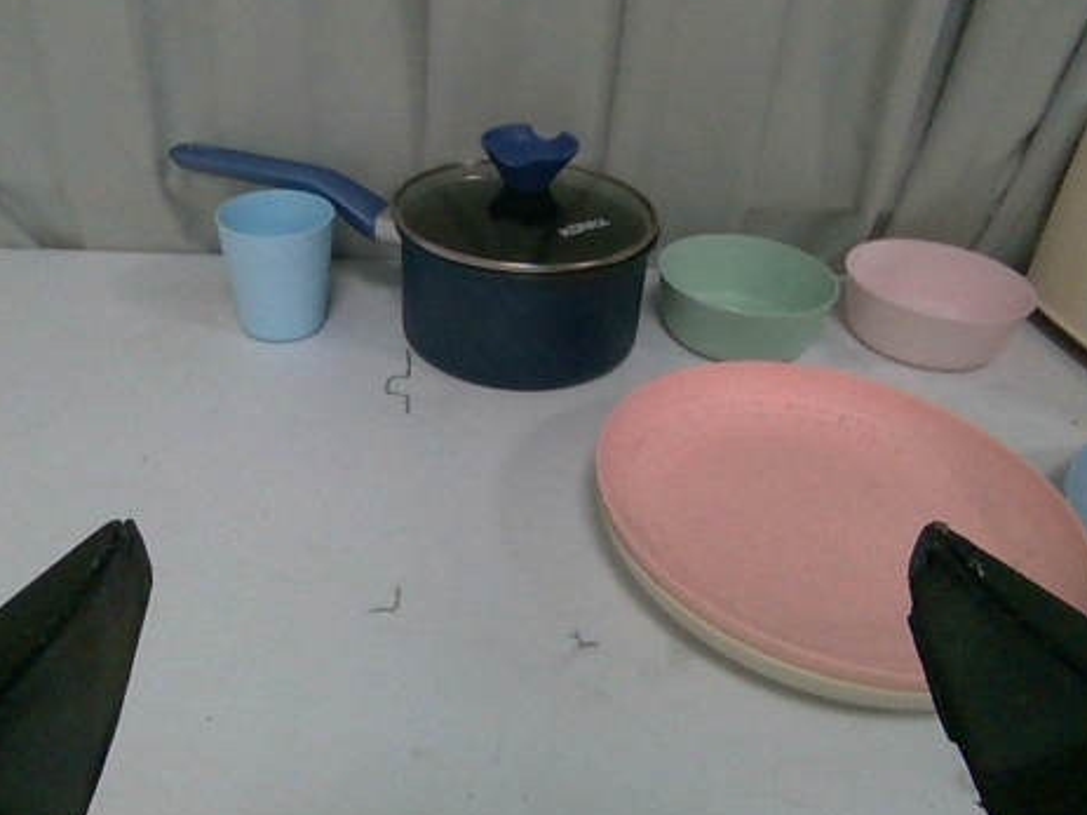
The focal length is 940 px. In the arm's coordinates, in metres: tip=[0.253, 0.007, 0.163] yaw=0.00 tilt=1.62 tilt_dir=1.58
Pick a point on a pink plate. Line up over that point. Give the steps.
Pink plate: at (771, 489)
Spot straight below the gripper: below the image
Gap right in the image ≈ 0.181 m
Gap up in the image ≈ 0.316 m
Image right, in the arm's axes = (cos(yaw), sin(yaw)) = (cos(0.00), sin(0.00)) = (1.000, 0.000)
Image up, in the arm's axes = (-sin(yaw), cos(yaw)) = (0.000, 1.000)
Move = gap right * image right + gap up * image up = 0.181 * (1.000, 0.000) + 0.316 * (0.000, 1.000) = (0.181, 0.316) m
New position = tip + move = (0.253, 0.007) + (0.181, 0.316) = (0.434, 0.323) m
Length of the move = sqrt(0.181^2 + 0.316^2) = 0.364 m
Lined up before the move (within 0.02 m)? 0.364 >= 0.02, so no
